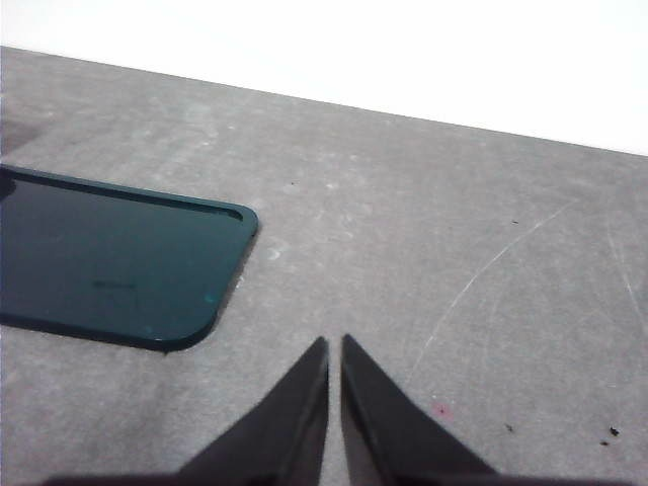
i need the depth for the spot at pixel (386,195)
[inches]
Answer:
18.3 in
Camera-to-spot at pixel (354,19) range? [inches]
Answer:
24.9 in
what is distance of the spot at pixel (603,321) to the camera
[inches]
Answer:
13.5 in
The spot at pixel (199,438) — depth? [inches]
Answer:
8.7 in
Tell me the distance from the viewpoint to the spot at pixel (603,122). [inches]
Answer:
26.3 in
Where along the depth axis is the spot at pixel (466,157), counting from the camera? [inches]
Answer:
23.2 in
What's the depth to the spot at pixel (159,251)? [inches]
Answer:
13.0 in
